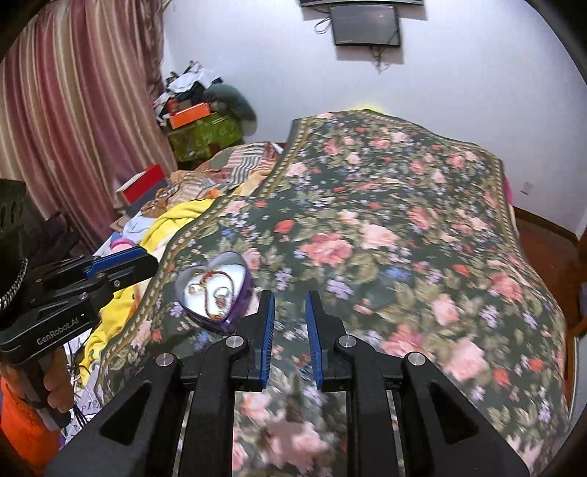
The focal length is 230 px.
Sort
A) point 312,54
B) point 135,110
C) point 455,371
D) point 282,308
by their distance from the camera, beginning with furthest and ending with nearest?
point 135,110, point 312,54, point 282,308, point 455,371

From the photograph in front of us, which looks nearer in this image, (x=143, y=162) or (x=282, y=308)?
(x=282, y=308)

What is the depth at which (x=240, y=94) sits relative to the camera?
1.36m

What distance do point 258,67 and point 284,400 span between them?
1776 millimetres

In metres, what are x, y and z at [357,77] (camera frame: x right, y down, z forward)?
(0.434, -1.008, 1.067)

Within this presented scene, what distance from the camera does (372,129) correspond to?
2.096 ft

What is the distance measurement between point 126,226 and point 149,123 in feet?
3.75

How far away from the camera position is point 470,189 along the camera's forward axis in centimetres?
47.7

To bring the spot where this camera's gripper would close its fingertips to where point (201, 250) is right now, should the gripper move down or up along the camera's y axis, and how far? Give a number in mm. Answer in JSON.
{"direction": "up", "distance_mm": 24}

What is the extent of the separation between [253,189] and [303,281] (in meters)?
0.41

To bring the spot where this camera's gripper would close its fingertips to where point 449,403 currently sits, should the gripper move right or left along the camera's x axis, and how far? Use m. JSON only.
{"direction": "right", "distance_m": 0.047}

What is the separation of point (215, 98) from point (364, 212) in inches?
58.56

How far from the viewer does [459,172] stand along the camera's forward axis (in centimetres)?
50.1

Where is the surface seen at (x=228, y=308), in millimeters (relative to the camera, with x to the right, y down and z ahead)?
(-64, 72, 236)

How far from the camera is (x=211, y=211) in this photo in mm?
437

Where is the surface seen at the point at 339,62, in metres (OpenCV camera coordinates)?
(0.328, -1.102, 1.037)

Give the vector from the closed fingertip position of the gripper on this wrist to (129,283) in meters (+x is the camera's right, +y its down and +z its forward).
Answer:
(-0.113, -0.008, 0.003)

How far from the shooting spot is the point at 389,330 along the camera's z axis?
210 mm

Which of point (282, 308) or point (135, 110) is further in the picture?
point (135, 110)

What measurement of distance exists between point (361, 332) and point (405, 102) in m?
1.40

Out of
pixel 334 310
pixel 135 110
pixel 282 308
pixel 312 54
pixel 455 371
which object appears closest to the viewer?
pixel 455 371

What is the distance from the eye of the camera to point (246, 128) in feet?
5.52

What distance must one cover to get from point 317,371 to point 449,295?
0.22 m

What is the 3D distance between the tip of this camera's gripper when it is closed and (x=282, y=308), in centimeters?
13.5

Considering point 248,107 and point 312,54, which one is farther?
point 248,107

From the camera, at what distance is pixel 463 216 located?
435 millimetres

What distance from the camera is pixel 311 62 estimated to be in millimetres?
1106
